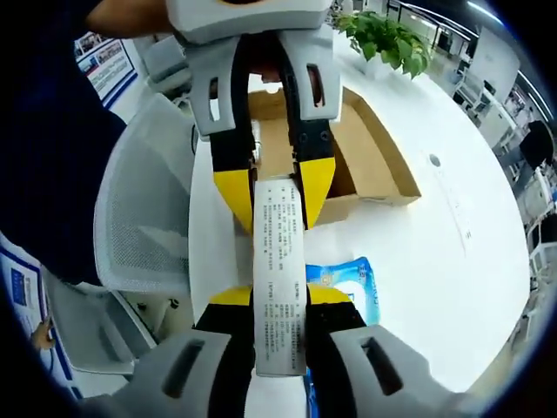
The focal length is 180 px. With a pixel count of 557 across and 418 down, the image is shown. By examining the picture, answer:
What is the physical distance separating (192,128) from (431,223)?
0.626 metres

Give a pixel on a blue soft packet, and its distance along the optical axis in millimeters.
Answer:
[347,282], 221 millimeters

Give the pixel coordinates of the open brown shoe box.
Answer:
(379,165)

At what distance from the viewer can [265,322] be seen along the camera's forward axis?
8.0cm

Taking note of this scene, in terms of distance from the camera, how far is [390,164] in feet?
1.047

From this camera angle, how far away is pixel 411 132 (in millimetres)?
387

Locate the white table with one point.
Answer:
(452,262)

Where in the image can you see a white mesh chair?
(139, 218)

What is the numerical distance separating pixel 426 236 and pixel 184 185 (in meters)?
0.525

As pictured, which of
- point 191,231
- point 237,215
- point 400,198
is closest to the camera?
point 237,215

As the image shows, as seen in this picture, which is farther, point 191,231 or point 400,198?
point 191,231

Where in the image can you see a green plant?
[383, 34]

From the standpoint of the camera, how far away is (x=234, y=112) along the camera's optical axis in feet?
0.294

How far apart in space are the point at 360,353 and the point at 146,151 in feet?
1.400

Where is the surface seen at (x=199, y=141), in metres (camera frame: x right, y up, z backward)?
(-0.202, 0.164, -0.416)

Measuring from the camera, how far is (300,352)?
7.0 cm

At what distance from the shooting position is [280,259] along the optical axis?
95 millimetres

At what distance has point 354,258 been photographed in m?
0.270

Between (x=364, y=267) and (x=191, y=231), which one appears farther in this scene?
(x=191, y=231)

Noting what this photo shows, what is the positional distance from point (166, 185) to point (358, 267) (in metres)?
0.385

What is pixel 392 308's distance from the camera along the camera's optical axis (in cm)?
22.4

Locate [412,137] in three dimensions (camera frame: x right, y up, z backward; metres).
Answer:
(0.368, 0.189, -0.379)
